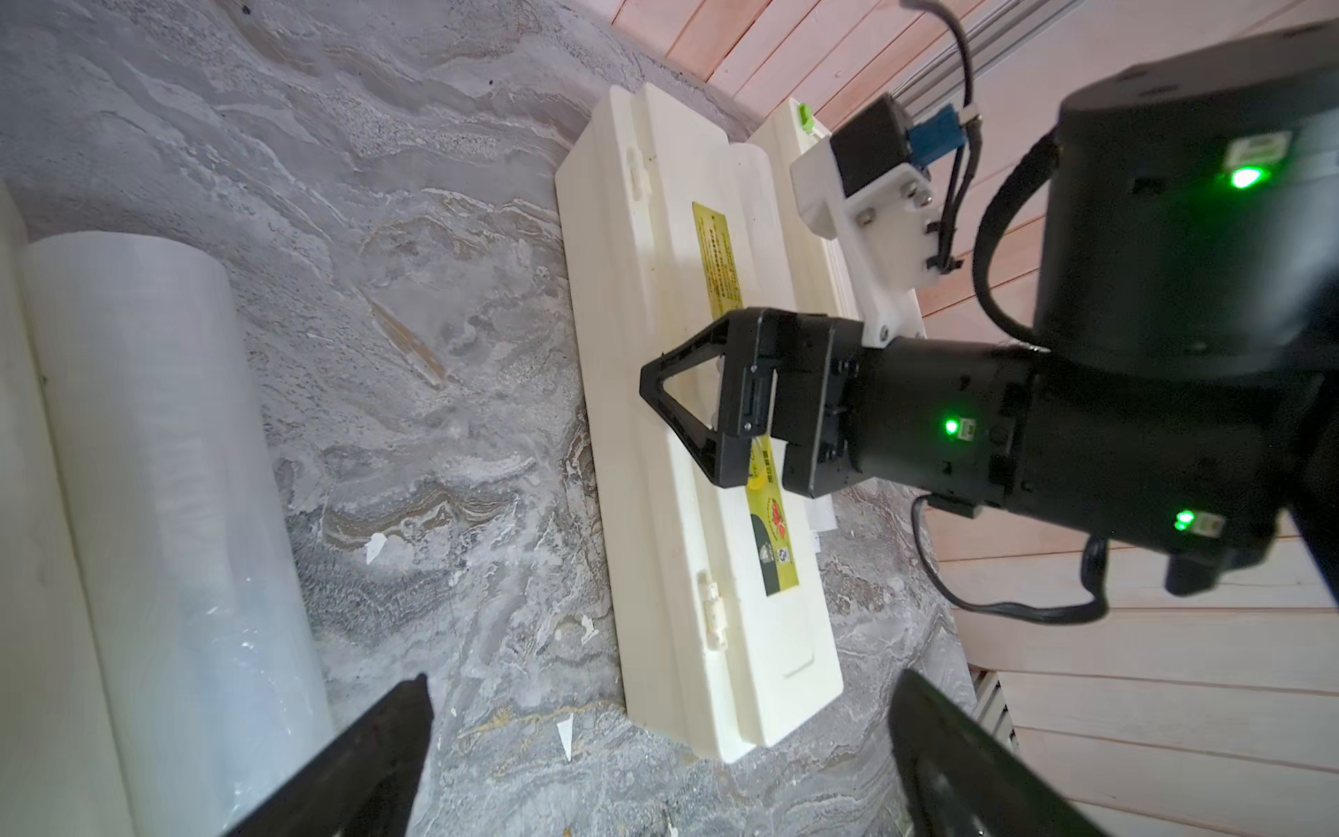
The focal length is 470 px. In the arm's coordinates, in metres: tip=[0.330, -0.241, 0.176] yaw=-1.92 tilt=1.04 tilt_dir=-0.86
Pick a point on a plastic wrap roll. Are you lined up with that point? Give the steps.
Plastic wrap roll: at (202, 635)
Where the gripper would land if lowered vertically: (429, 659)
Error right in the picture ≈ -0.077 m
Error up in the picture ≈ 0.010 m
Picture right, in the arm's axes = (cos(yaw), sin(yaw)) = (cos(-1.92), sin(-1.92)) = (-0.342, -0.940)
Picture up, in the arm's axes = (-sin(yaw), cos(yaw)) = (0.940, -0.342)
Move = error right × picture right + error up × picture up = -0.077 × (-0.342, -0.940) + 0.010 × (0.940, -0.342) = (0.036, 0.069) m
Goal = tip + move = (0.330, -0.241) + (0.036, 0.069) = (0.366, -0.172) m
Length of the move = √(0.036² + 0.069²) = 0.078 m
Lined up (within 0.02 m)? 0.078 ≥ 0.02, so no
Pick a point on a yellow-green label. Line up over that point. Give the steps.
Yellow-green label: at (713, 234)
Where the gripper would land if lowered vertically: (429, 659)
Error right in the picture ≈ 0.099 m
Error up in the picture ≈ 0.218 m
Picture right, in the arm's axes = (cos(yaw), sin(yaw)) = (cos(-1.92), sin(-1.92)) = (-0.342, -0.940)
Picture up, in the arm's axes = (-sin(yaw), cos(yaw)) = (0.940, -0.342)
Move = error right × picture right + error up × picture up = 0.099 × (-0.342, -0.940) + 0.218 × (0.940, -0.342) = (0.171, -0.168) m
Goal = tip + move = (0.330, -0.241) + (0.171, -0.168) = (0.501, -0.409) m
Length of the move = √(0.171² + (-0.168)²) = 0.240 m
Already lined up (within 0.02 m)? 0.240 ≥ 0.02, so no
